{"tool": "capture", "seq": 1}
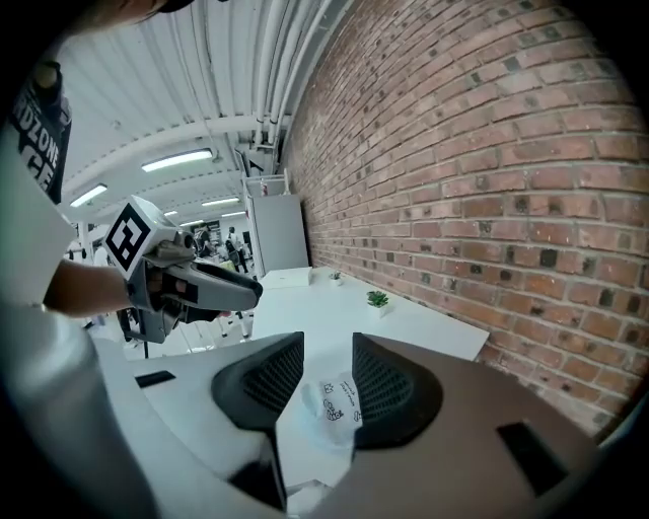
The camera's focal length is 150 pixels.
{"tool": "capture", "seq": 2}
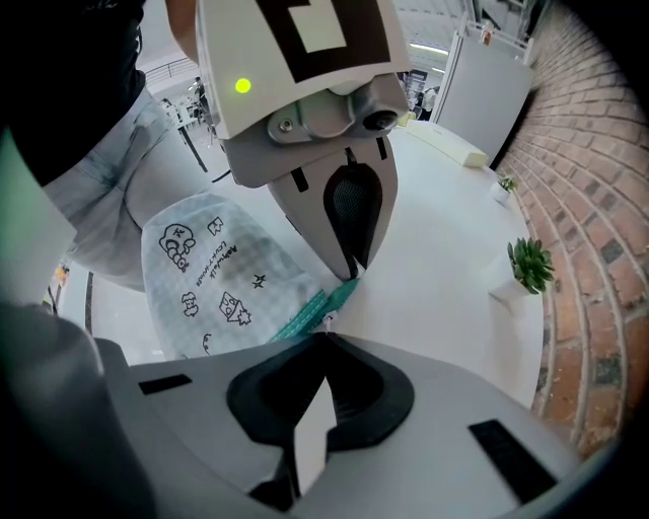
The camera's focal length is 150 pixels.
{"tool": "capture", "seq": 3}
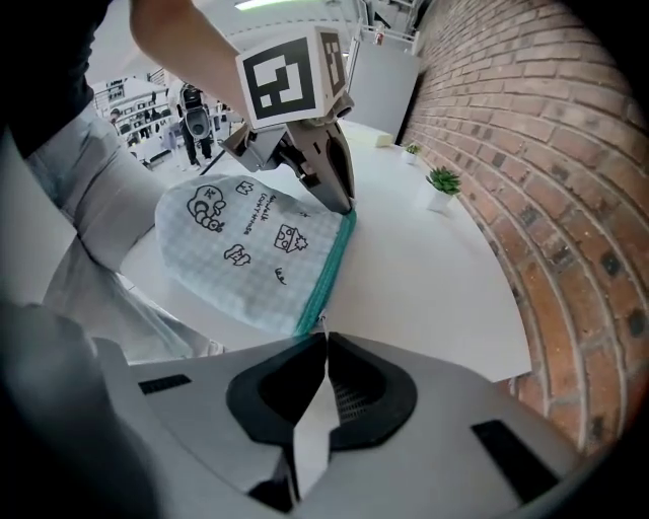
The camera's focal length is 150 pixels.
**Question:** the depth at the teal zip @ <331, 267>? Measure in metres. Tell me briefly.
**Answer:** It's 0.132 meters away.

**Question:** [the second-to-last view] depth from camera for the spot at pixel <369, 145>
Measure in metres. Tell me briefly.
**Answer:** I'd say 0.105 meters.

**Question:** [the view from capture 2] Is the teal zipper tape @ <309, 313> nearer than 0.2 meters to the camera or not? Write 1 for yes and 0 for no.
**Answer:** 1

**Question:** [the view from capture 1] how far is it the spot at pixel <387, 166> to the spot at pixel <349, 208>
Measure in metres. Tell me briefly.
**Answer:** I'd say 0.368 meters.

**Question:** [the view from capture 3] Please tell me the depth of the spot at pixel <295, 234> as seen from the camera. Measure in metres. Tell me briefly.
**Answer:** That's 0.136 meters.

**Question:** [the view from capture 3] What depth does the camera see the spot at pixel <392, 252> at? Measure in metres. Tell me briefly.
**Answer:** Roughly 0.181 meters.

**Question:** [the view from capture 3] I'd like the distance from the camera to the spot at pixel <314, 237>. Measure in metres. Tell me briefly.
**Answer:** 0.144 meters, roughly.

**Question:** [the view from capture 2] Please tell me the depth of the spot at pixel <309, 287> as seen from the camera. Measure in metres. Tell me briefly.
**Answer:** I'd estimate 0.121 meters.

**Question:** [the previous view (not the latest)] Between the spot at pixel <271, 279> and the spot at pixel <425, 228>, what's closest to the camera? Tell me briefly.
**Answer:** Closer: the spot at pixel <271, 279>

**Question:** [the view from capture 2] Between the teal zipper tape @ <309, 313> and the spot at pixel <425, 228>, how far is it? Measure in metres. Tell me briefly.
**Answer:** Just about 0.197 meters.

